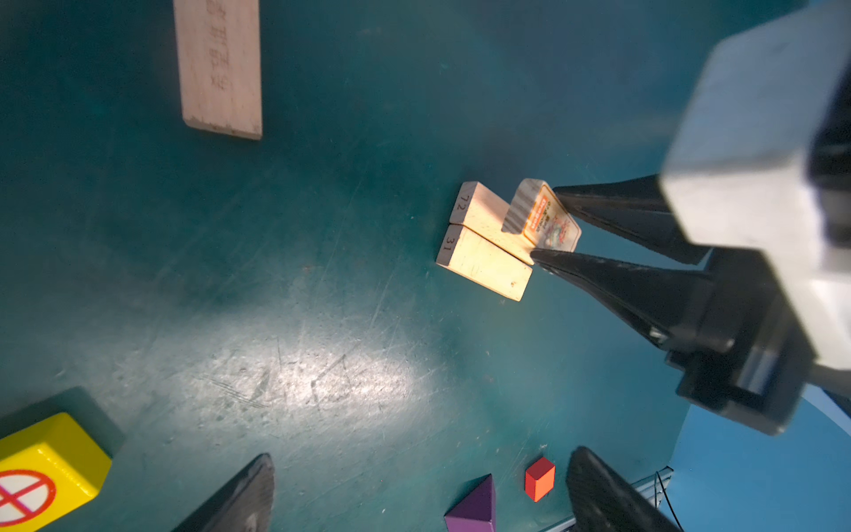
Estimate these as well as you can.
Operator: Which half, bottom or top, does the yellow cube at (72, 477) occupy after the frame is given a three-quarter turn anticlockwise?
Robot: top
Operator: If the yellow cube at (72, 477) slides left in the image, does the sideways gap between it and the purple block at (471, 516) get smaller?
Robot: no
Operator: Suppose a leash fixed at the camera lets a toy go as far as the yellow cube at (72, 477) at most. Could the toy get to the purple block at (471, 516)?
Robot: no
